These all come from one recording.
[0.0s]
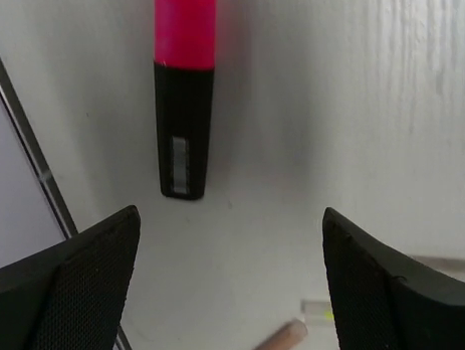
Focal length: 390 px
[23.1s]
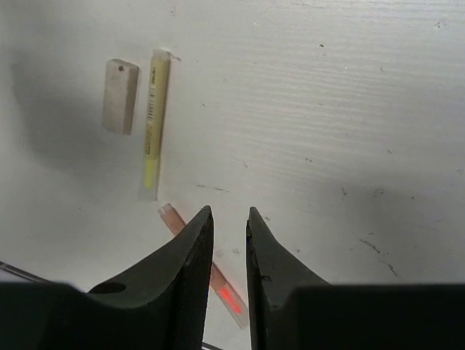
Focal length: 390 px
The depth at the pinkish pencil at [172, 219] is 31.9 centimeters.
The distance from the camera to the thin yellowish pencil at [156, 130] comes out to 29.2 centimeters.
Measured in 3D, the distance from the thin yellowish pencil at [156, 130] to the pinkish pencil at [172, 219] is 7.3 centimeters.
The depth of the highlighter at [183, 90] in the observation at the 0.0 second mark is 17.6 centimeters.
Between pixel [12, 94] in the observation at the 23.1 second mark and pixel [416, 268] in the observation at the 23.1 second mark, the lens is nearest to pixel [416, 268] in the observation at the 23.1 second mark.
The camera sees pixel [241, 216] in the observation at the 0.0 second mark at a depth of 22.3 centimeters.
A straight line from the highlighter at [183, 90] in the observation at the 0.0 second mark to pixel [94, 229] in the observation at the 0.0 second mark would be 8.0 centimeters long.
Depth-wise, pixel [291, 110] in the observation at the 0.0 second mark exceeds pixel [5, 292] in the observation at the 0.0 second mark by 11.6 centimeters.
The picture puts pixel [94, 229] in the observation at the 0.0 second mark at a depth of 11.9 centimeters.
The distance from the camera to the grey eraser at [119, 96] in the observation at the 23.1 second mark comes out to 29.3 centimeters.
